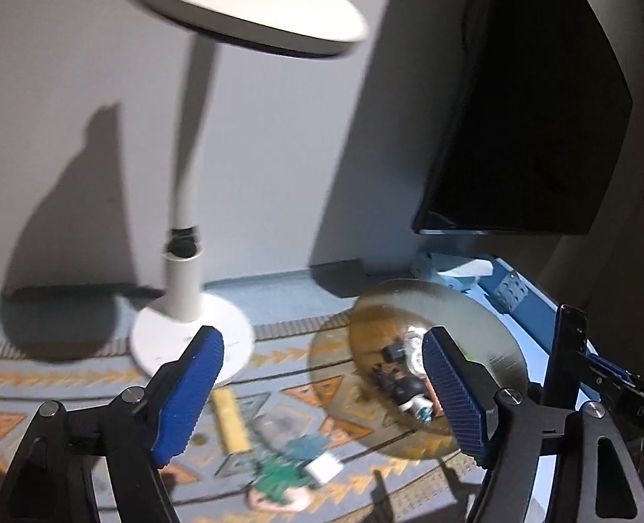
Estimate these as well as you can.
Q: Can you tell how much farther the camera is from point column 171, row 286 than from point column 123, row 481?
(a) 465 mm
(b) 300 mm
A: (b) 300 mm
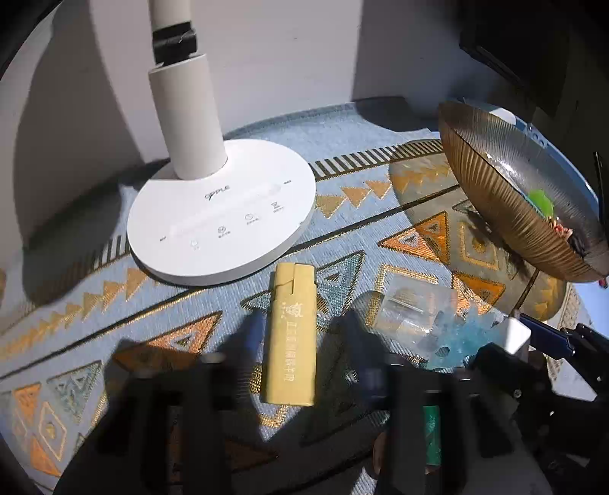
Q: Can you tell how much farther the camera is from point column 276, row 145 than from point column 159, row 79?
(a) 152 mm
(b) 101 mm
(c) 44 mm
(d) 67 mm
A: (b) 101 mm
